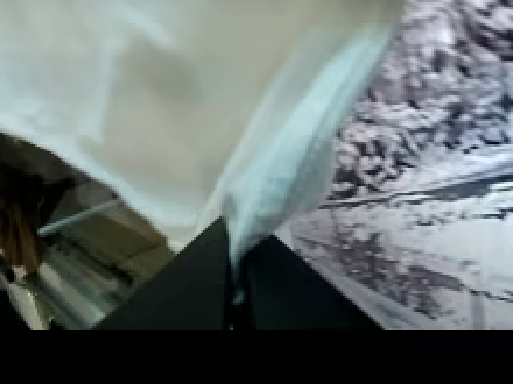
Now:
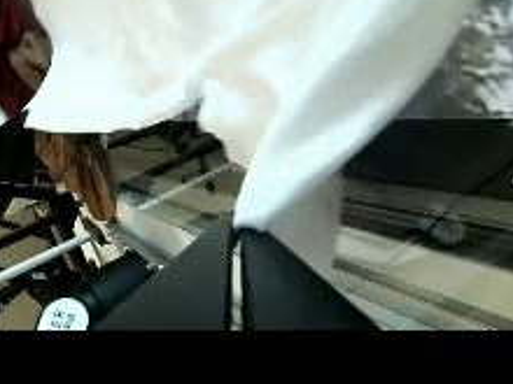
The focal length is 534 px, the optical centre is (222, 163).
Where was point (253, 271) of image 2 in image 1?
on the gripper
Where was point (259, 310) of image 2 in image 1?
on the gripper
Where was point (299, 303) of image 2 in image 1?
on the gripper
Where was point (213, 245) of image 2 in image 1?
on the gripper
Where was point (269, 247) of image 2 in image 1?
on the gripper
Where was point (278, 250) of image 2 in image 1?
on the gripper
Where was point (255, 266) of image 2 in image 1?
on the gripper
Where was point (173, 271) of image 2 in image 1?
on the gripper
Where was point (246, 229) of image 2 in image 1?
on the gripper
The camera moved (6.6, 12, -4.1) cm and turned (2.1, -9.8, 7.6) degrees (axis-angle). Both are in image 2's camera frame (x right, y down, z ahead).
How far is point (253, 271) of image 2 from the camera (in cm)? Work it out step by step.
Same point in image 1: it moves with the camera, so can't triangulate
Estimated depth ≈ 12.5 cm
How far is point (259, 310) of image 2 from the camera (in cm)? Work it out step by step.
Same point in image 1: it moves with the camera, so can't triangulate
Estimated depth ≈ 10.7 cm
